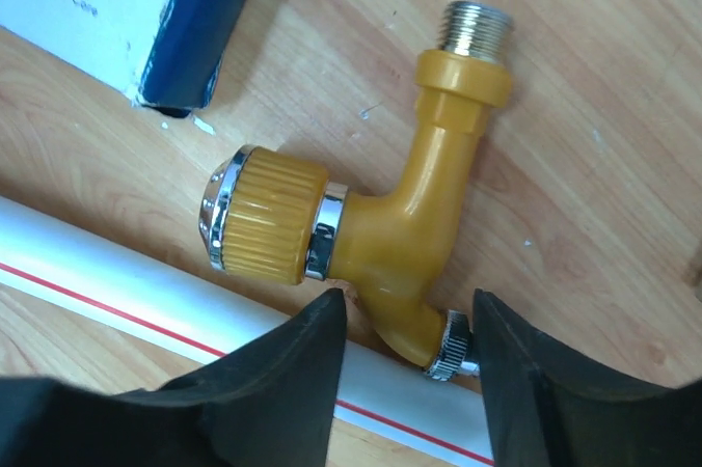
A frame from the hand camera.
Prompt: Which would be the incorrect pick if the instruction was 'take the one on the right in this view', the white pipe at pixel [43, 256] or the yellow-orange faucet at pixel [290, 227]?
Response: the white pipe

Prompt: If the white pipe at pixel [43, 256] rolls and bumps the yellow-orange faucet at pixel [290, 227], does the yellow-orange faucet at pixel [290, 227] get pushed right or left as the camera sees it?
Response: right

